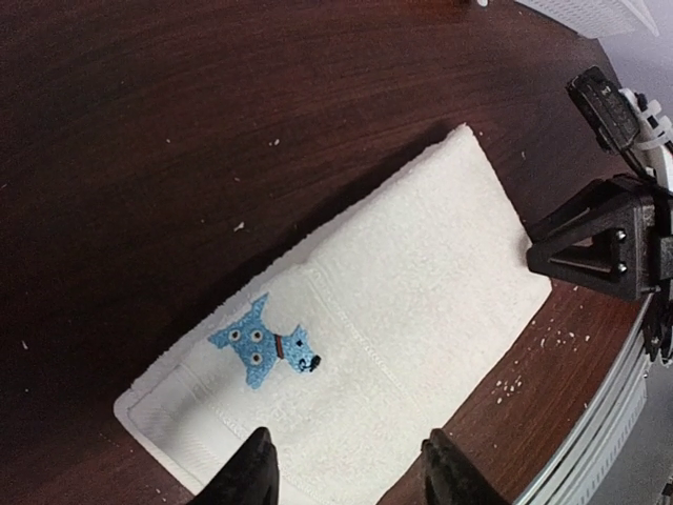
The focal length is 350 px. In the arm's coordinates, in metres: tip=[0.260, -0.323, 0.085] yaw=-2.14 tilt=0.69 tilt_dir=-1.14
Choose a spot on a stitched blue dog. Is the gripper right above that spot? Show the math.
Stitched blue dog: at (258, 346)
Going straight down, the gripper lands at: (291, 397)
Gap right in the image ~ -0.016 m
Gap up in the image ~ 0.024 m
Image right, in the arm's axes = (cos(yaw), sin(yaw)) = (cos(-2.14), sin(-2.14)) = (-0.539, -0.842)
Image up, in the arm's axes = (-sin(yaw), cos(yaw)) = (0.842, -0.539)
Move = gap right * image right + gap up * image up = -0.016 * (-0.539, -0.842) + 0.024 * (0.842, -0.539) = (0.029, 0.001) m
Goal = tip + move = (0.260, -0.323) + (0.029, 0.001) = (0.289, -0.322) m
Distance to move = sqrt(0.029**2 + 0.001**2) = 0.029 m
Lined up (within 0.02 m)? 0.029 >= 0.02, so no
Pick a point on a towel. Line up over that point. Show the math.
Towel: at (349, 349)
Going straight down, the gripper lands at: (291, 397)
Gap right in the image ~ 0.028 m
Gap up in the image ~ 0.021 m
Image right, in the arm's axes = (cos(yaw), sin(yaw)) = (cos(-2.14), sin(-2.14)) = (-0.539, -0.842)
Image up, in the arm's axes = (-sin(yaw), cos(yaw)) = (0.842, -0.539)
Move = gap right * image right + gap up * image up = 0.028 * (-0.539, -0.842) + 0.021 * (0.842, -0.539) = (0.003, -0.035) m
Goal = tip + move = (0.260, -0.323) + (0.003, -0.035) = (0.263, -0.358) m
Distance to move = sqrt(0.003**2 + (-0.035)**2) = 0.035 m
Lined up to begin with (within 0.02 m)? 0.035 >= 0.02, so no
